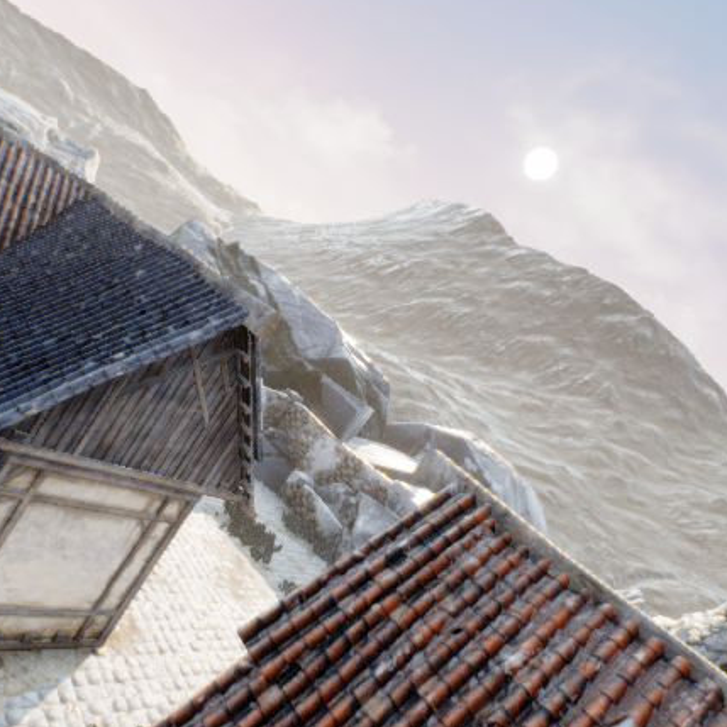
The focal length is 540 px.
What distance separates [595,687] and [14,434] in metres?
6.36

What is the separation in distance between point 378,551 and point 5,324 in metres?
6.20

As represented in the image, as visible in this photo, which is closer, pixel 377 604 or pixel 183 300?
pixel 377 604

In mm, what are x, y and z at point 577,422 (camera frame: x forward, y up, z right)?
(71381, -7595, 26976)

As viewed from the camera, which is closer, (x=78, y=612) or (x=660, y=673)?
(x=660, y=673)

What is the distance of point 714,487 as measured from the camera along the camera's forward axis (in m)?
70.9

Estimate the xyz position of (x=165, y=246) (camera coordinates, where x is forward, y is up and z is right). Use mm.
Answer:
(8951, 1975, -3381)

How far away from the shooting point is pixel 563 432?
67.8 metres

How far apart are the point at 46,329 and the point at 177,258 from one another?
2259 millimetres

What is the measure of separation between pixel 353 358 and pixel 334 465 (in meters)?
8.71

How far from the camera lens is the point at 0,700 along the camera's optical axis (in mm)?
6748

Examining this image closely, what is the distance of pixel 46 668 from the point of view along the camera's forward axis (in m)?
7.59

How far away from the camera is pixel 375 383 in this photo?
29037mm

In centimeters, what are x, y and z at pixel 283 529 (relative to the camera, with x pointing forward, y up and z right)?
(1768, -545, -267)

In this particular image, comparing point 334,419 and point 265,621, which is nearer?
point 265,621

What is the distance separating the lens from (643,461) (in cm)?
7084

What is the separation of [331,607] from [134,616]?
700cm

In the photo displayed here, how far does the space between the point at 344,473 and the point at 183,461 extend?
12449 mm

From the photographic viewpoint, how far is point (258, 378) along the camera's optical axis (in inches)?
304

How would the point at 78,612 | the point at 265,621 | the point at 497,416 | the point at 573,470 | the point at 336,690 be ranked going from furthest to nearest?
the point at 497,416, the point at 573,470, the point at 78,612, the point at 265,621, the point at 336,690

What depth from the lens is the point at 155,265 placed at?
843 centimetres

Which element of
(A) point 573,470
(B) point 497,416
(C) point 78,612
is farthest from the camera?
(B) point 497,416

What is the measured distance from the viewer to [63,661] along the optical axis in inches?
310
